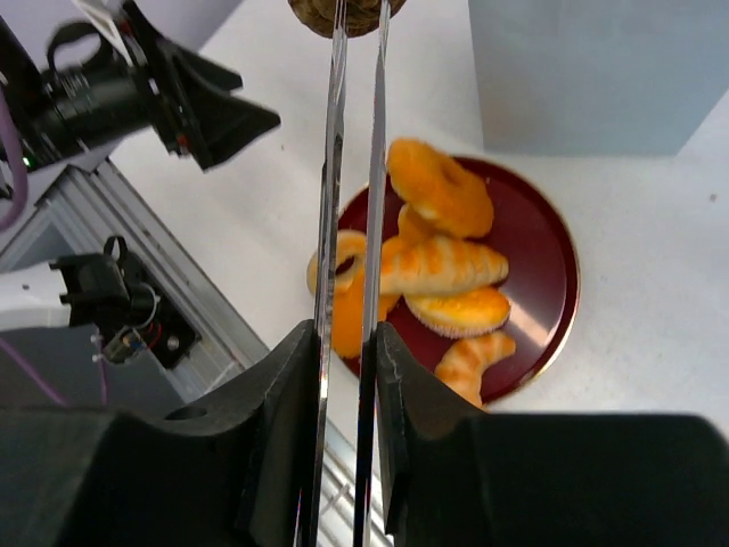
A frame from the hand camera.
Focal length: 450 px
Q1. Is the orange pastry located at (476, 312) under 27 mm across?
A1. Nope

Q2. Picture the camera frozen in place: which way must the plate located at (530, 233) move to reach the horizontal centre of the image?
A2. Left

